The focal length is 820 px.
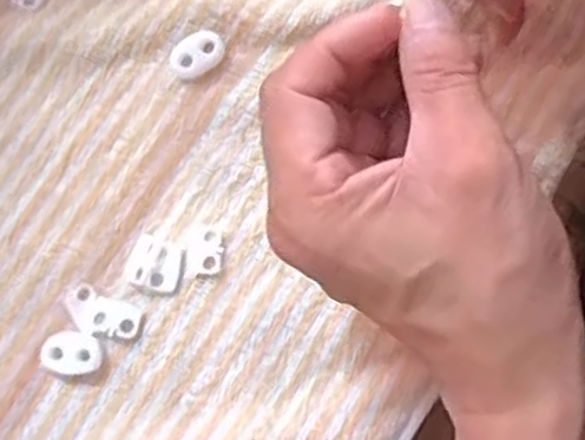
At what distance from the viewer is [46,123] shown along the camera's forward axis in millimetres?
330

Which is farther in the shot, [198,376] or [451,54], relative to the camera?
[198,376]

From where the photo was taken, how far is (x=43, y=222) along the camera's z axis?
1.080ft

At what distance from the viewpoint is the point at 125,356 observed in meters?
0.319

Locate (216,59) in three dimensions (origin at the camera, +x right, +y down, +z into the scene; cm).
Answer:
(-3.0, -6.4, 32.5)

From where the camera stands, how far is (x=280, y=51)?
325mm

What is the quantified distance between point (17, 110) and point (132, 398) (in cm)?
12.1

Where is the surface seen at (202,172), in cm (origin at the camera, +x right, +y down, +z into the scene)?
(-3.5, -1.9, 32.5)

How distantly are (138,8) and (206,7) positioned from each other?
0.028 m

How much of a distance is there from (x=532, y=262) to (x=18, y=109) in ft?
0.694

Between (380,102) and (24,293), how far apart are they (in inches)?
6.21

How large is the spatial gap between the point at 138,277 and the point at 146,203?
3.0cm

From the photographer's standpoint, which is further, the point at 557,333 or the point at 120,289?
the point at 120,289

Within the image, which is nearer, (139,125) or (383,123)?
(383,123)

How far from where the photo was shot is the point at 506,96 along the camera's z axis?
0.319m

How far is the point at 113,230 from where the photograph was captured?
0.326 meters

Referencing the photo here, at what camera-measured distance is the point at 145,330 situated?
0.319m

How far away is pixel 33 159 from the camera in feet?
1.083

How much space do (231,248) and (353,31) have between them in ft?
0.367

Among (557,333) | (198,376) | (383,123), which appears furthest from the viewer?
(198,376)

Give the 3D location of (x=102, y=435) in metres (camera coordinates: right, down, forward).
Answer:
(-0.070, 0.080, 0.318)

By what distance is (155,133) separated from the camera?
0.328 m

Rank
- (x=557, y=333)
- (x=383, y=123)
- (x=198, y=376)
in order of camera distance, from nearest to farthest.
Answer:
(x=557, y=333) → (x=383, y=123) → (x=198, y=376)
